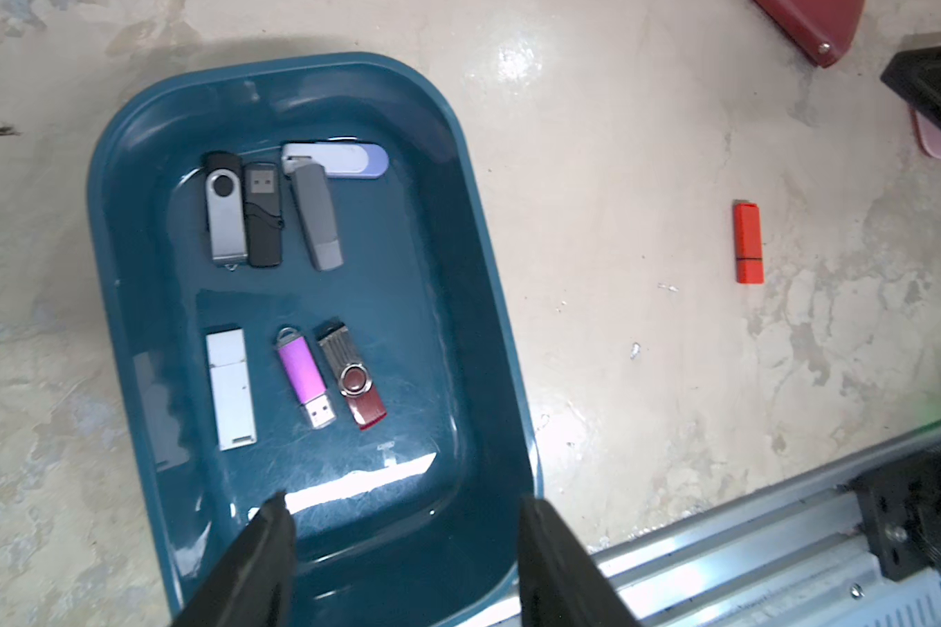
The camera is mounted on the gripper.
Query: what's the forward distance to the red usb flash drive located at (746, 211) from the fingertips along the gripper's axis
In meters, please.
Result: 0.253 m.
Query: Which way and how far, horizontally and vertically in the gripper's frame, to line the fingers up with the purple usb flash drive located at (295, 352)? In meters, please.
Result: Left 0.063 m / down 0.066 m.
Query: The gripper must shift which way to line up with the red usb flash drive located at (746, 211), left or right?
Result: Right.
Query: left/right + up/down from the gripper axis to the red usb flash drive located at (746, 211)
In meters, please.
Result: Right 0.243 m / down 0.035 m.
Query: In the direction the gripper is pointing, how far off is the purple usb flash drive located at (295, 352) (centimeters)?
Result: 14.0 cm.
